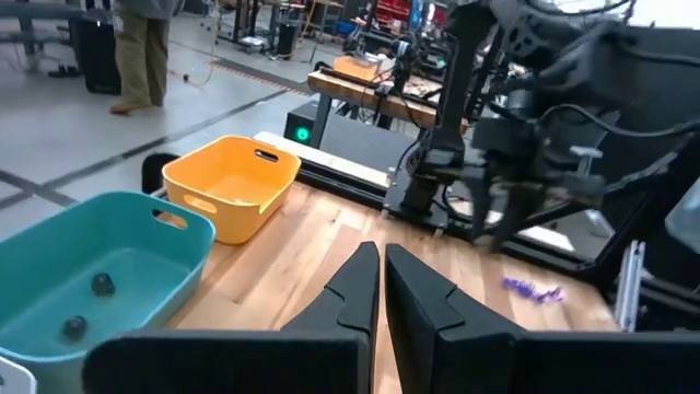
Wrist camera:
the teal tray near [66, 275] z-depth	37 centimeters.
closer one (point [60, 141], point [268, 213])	Point [268, 213].
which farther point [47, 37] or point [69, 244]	Point [47, 37].
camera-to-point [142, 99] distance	273 centimeters.
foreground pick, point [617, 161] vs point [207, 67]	Point [617, 161].
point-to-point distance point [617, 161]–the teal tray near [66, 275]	368 centimeters.
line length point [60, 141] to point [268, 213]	233 centimeters.
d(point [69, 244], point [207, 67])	448 centimeters.
